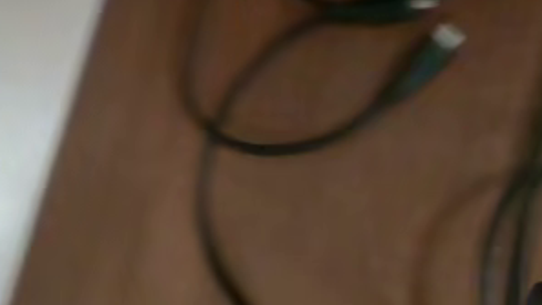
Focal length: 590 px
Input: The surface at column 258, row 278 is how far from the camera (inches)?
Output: approx. 12.7 in
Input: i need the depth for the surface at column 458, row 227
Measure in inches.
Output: approx. 10.8 in
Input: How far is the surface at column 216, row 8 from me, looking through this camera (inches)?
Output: approx. 14.3 in
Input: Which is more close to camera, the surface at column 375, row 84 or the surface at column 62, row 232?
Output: the surface at column 375, row 84
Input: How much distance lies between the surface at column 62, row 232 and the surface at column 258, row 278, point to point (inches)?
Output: approx. 6.2 in
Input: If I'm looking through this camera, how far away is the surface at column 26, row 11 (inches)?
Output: approx. 14.5 in
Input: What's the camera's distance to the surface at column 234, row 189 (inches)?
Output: approx. 13.3 in
